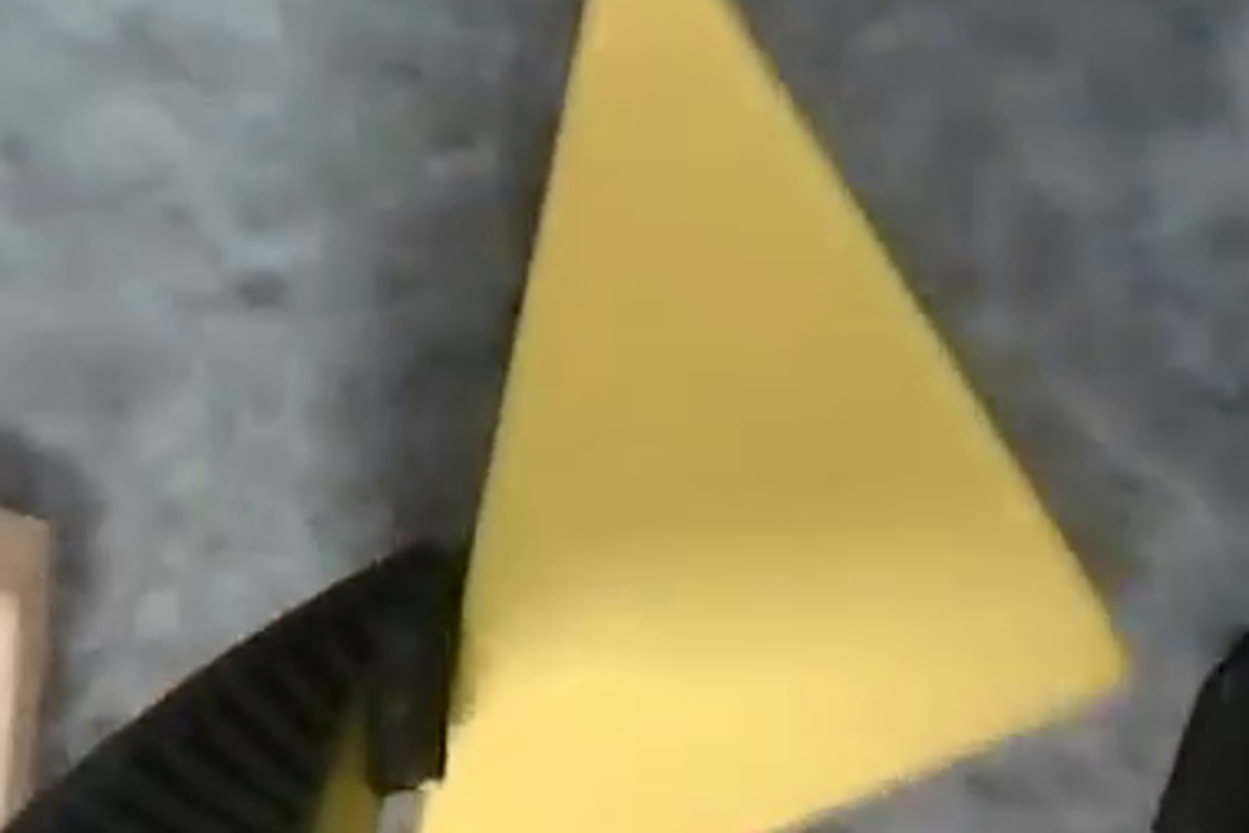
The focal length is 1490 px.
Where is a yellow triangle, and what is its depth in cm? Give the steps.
Position in the image: (745, 471)
Opposite edges: (499, 421), (1059, 533)
Span in pixels = √((1059 - 499)² + (533 - 421)²) = 571 px
Real span ≈ 3.9 cm
Distance = focal length × real span / span in pixels = 1490 × 3.9 / 571 = 10.2 cm
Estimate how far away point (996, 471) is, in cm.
9.9
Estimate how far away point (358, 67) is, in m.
0.097
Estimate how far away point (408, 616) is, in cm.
10.7
